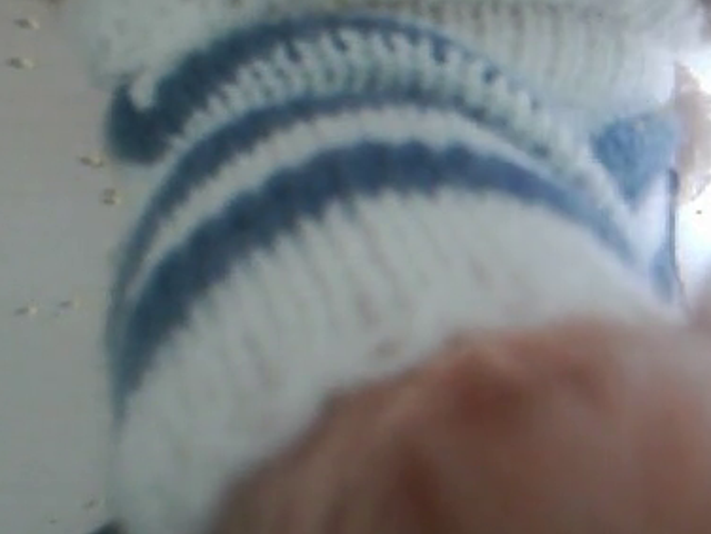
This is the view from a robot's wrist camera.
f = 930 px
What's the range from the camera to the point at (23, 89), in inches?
7.9

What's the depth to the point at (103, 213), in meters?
0.217

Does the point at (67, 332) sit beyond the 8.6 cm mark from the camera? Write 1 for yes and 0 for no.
1

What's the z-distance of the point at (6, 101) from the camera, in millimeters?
199

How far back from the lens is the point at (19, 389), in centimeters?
20.9

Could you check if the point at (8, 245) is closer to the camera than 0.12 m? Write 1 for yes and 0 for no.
0

